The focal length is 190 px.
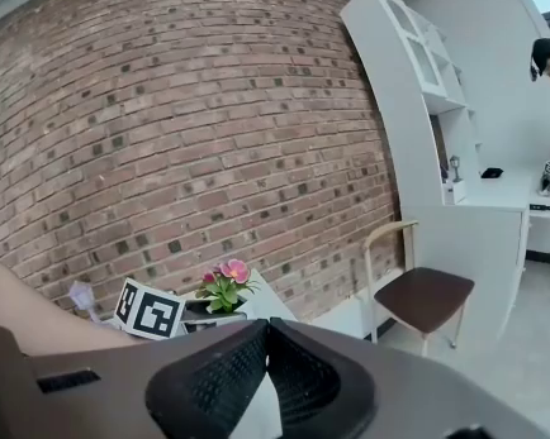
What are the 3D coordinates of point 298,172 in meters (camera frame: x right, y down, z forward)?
(0.097, -0.195, 0.779)

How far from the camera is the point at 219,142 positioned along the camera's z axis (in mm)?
659

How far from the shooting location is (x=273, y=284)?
2.504ft

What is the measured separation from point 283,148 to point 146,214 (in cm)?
56.7

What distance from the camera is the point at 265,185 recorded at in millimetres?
731

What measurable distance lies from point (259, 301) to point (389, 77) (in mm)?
1125

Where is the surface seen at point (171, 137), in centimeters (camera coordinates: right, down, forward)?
(-36.0, -29.0, 59.7)

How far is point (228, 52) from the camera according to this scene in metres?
0.64

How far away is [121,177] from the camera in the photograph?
21.40 inches

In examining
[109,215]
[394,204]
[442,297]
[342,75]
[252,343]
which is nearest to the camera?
[252,343]

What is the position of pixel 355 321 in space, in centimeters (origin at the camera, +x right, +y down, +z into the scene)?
(45.0, 57.1, 94.2)

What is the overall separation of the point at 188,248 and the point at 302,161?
565 mm

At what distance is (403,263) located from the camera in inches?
42.80

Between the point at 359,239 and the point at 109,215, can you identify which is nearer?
the point at 109,215

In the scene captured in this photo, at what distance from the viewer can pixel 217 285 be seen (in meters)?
0.31

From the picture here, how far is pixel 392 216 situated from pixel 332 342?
114.7 centimetres

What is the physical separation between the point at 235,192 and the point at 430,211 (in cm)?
90.7

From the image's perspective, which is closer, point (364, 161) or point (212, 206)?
point (212, 206)

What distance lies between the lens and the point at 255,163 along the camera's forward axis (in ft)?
2.33

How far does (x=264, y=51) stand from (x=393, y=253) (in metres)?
1.27

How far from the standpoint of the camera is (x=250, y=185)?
0.71 m

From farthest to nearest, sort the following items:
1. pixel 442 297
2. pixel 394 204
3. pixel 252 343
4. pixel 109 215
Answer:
1. pixel 394 204
2. pixel 442 297
3. pixel 109 215
4. pixel 252 343
